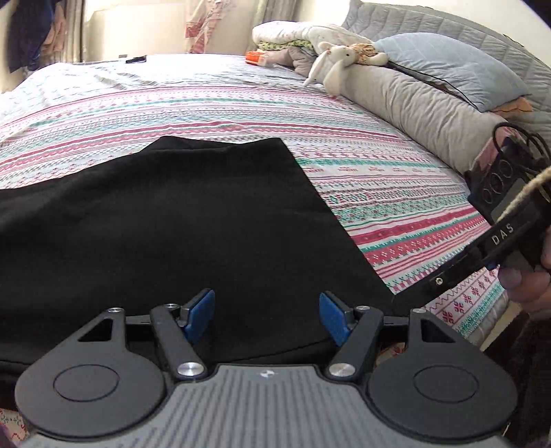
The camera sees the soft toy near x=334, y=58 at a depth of 735 millimeters.
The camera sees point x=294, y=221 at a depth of 247 millimeters.
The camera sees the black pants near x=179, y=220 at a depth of 214 millimeters.
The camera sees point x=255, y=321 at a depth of 167 millimeters.
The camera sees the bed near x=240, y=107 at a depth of 513 millimeters.
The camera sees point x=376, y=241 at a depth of 265 millimeters.
